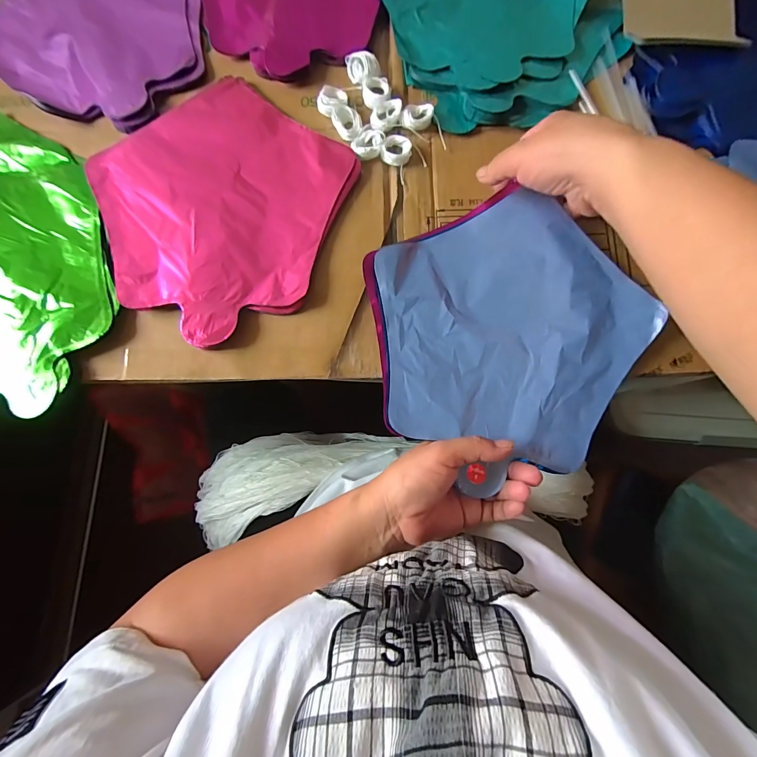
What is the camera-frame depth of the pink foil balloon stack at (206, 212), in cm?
34.1
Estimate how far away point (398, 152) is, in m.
0.345
